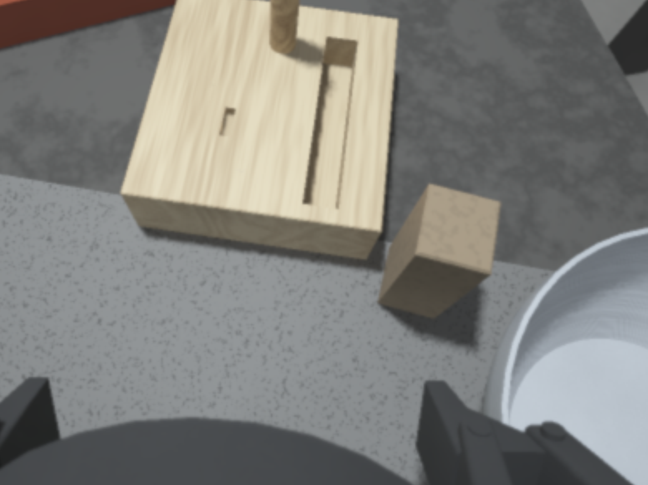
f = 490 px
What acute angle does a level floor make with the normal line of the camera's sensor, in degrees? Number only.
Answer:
66
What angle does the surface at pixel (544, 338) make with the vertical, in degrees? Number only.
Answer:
42
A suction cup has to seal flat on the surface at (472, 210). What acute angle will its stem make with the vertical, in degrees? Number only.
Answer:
0
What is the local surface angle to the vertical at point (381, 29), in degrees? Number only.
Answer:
90
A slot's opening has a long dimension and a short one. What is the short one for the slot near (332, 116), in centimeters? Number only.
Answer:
1.3
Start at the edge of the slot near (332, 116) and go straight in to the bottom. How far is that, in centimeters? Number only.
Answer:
1.5
